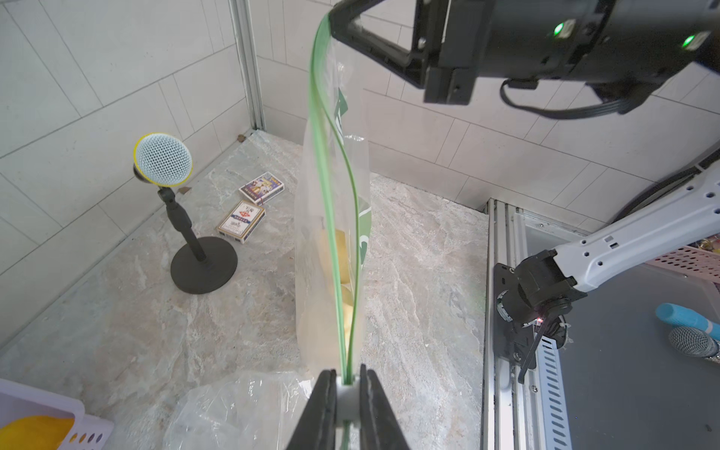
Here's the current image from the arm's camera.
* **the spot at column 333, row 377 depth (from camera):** 8.6 centimetres.
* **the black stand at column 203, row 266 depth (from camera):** 46.5 centimetres.
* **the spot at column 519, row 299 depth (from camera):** 44.8 centimetres.
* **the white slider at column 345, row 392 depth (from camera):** 8.5 centimetres.
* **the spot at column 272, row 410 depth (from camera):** 36.3 centimetres.
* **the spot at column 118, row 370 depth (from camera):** 36.5 centimetres.
